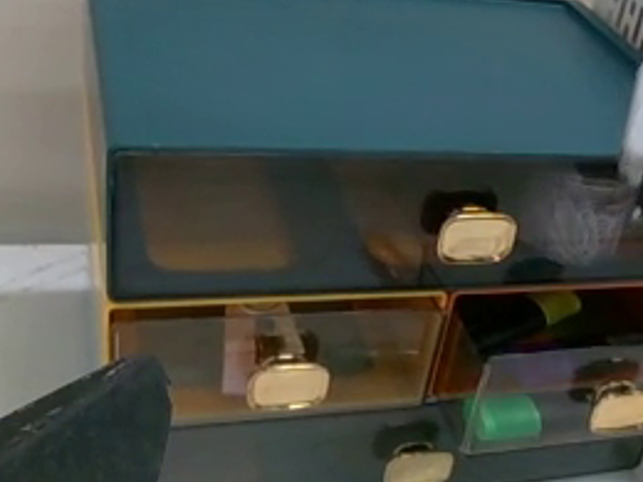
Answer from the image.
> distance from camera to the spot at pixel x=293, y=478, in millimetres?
525 millimetres.
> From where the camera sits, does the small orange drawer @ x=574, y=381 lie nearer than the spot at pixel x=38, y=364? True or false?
True.
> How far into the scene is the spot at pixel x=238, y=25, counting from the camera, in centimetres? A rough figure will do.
53 centimetres.
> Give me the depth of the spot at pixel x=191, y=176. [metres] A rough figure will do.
0.42 metres.
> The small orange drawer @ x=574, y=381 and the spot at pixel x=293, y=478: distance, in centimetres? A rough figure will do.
16 centimetres.
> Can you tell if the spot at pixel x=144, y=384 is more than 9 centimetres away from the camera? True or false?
True.
